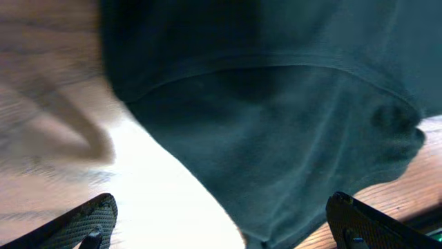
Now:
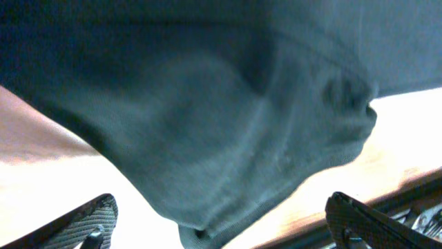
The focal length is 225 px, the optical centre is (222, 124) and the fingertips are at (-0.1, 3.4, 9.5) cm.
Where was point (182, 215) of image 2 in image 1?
[255, 229]
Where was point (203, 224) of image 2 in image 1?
[268, 236]
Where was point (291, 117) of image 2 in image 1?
[343, 140]
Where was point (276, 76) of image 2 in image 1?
[334, 105]
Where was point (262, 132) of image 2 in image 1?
[319, 153]
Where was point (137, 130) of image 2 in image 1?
[222, 156]
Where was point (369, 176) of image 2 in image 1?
[412, 191]
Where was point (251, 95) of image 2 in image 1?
[314, 123]
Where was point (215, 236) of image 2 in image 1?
[274, 247]
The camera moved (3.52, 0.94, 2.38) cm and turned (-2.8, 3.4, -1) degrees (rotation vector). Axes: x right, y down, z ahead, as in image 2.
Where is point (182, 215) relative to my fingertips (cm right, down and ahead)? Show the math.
In image 1: (255, 229)
Lens distortion: small
Without the rotation = (255, 229) rotated by (2.8, -3.4, 1) degrees = (239, 216)
Parallax in x = 239 - 182 = 57 px
Pixels from centre = 239 - 222 = 17 px
Depth = (focal length · move right - pixels from centre · move ahead) / parallax = (225 · 3.52 - 17 · 2.38) / 57 = (792 - 40.46) / 57 = 751.54 / 57 = 13.2 cm
Right of the camera = (x - centre x) · depth / focal length = (182 - 222) · 13.2 / 225 = -2.3 cm
Down from the camera = (y - centre y) · depth / focal length = (215 - 124) · 13.2 / 225 = 5.3 cm
Offset = (right, down, depth) - fingertips = (-2.3, 5.3, 13.2) - (-0.1, 3.4, 9.5) = (-2.2, 1.9, 3.7) cm
Between the fingers? no
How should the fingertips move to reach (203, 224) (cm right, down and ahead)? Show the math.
In image 1: (268, 236)
Lens distortion: small
Without the rotation = (268, 236) rotated by (2.8, -3.4, 1) degrees = (252, 222)
Parallax in x = 252 - 203 = 49 px
Pixels from centre = 252 - 222 = 30 px
Depth = (focal length · move right - pixels from centre · move ahead) / parallax = (225 · 3.52 - 30 · 2.38) / 49 = (792 - 71.4) / 49 = 720.6 / 49 = 14.7 cm
Right of the camera = (x - centre x) · depth / focal length = (203 - 222) · 14.7 / 225 = -1.2 cm
Down from the camera = (y - centre y) · depth / focal length = (224 - 124) · 14.7 / 225 = 6.5 cm
Offset = (right, down, depth) - fingertips = (-1.2, 6.5, 14.7) - (-0.1, 3.4, 9.5) = (-1.1, 3.1, 5.2) cm
Between the fingers? no
